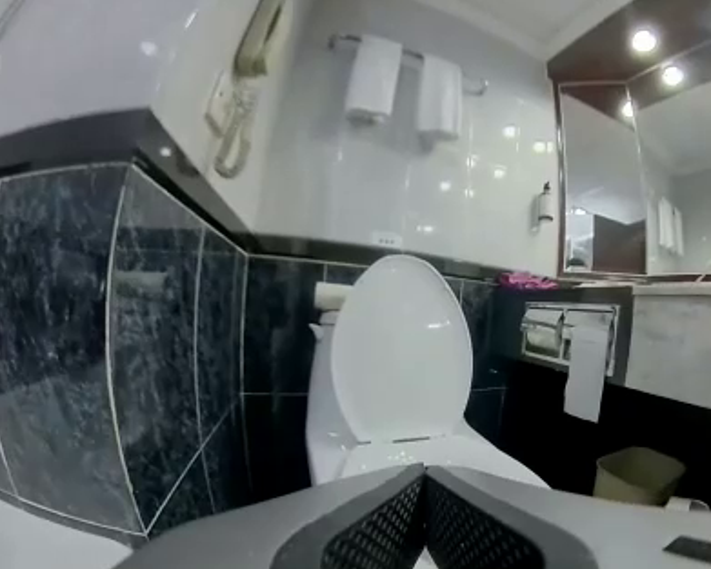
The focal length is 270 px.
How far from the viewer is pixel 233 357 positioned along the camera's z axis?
0.715 m

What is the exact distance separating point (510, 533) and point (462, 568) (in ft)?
0.103

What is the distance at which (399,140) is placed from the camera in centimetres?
91.0

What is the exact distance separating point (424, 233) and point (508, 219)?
1.210 feet

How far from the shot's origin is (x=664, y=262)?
2.374 feet

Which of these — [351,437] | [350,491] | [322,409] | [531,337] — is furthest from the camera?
[531,337]

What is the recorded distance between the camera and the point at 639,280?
0.741 metres

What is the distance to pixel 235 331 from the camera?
736 mm

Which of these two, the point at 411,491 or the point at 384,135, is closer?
the point at 411,491

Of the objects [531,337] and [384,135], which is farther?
[384,135]

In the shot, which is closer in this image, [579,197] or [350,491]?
[350,491]

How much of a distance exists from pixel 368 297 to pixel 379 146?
21.85 inches

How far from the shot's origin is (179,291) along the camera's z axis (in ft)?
1.340

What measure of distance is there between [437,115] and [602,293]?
0.746 m

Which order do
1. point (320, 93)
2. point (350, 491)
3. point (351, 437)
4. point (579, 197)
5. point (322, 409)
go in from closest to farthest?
point (350, 491) → point (351, 437) → point (322, 409) → point (320, 93) → point (579, 197)

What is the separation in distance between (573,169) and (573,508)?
4.773ft

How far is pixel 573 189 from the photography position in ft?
3.209

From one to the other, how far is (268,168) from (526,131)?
1.050 metres

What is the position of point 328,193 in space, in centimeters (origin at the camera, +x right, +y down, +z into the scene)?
(-8.9, -28.1, 86.8)

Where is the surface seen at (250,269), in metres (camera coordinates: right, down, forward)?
(-0.309, -0.046, 0.823)

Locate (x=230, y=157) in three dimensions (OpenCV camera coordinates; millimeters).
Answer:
(-213, -212, 450)

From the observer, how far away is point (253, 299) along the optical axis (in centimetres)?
82.0

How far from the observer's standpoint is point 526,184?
0.982 m
